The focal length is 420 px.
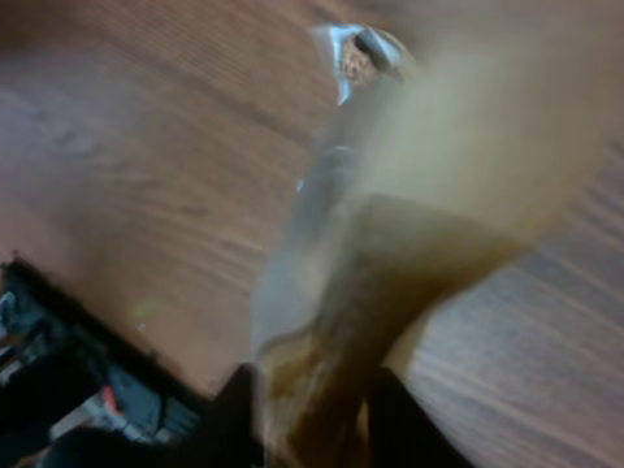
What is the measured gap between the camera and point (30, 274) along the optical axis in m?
0.492

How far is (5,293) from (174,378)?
232 mm

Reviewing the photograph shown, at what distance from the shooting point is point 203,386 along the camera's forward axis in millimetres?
408

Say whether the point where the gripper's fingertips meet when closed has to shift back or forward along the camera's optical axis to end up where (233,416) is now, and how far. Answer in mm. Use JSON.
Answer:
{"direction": "back", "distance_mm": 26}

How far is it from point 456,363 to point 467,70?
171 mm

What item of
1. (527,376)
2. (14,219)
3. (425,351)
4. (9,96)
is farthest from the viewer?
(14,219)

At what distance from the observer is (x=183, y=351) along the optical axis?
0.402 m

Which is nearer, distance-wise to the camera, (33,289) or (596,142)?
(596,142)

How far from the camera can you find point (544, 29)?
17.6cm

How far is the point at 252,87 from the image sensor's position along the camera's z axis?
25.8 centimetres

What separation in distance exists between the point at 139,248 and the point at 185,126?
0.134m

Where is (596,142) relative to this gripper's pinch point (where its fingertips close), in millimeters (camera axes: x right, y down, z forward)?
(123, -75, 86)

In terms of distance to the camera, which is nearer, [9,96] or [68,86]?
[68,86]

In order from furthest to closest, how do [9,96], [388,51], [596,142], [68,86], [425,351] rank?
[9,96], [68,86], [425,351], [388,51], [596,142]

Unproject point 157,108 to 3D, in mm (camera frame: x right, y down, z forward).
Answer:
(-109, -89, 301)

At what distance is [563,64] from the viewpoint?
177 millimetres

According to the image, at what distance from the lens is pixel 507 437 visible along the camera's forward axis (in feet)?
0.859

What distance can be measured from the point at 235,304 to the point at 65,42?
0.782 feet

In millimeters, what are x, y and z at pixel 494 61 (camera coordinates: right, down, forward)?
(84, -79, 189)

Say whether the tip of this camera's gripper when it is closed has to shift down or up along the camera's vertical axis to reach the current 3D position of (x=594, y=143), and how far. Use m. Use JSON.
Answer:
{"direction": "up", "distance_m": 0.075}

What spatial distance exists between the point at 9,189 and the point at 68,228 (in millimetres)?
89

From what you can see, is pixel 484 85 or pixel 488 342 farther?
pixel 488 342

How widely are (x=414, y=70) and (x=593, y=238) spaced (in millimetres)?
120

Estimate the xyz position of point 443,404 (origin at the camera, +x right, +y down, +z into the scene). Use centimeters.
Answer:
(8.8, 11.4, 27.7)

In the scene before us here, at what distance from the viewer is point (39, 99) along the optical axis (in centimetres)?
36.4

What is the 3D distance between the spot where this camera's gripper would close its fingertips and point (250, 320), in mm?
252

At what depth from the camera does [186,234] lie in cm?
33.8
